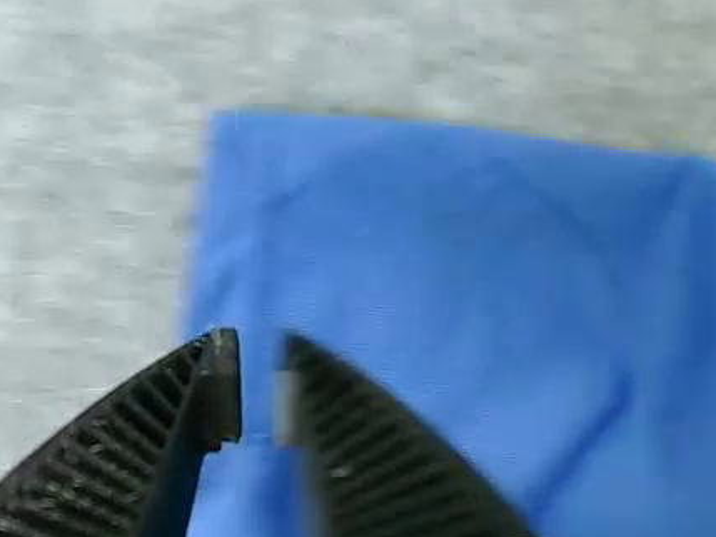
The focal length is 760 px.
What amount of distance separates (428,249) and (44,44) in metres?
0.119

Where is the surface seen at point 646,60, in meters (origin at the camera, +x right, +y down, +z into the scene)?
(0.078, -0.057, 0.216)

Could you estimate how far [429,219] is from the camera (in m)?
0.203

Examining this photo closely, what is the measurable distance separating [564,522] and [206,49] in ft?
0.513

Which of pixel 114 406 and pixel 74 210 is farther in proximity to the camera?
pixel 74 210

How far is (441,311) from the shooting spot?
203 mm

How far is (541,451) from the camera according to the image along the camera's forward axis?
205 millimetres

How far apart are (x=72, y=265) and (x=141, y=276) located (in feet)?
0.063

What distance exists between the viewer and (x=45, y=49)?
0.652ft

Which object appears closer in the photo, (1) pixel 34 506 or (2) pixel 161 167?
(1) pixel 34 506

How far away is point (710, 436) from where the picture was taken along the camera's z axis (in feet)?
0.685

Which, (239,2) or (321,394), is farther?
(239,2)

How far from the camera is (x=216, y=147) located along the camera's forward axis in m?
0.204

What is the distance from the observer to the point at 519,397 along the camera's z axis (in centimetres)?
20.5

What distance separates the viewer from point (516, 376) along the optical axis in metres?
0.205

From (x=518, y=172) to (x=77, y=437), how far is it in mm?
145

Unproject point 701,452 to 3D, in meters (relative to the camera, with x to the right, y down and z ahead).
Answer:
(0.087, 0.047, 0.209)

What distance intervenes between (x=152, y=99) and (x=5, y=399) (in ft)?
0.306

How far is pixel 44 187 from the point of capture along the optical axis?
0.201 meters

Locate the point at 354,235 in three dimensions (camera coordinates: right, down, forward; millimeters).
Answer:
(-1, -9, 202)
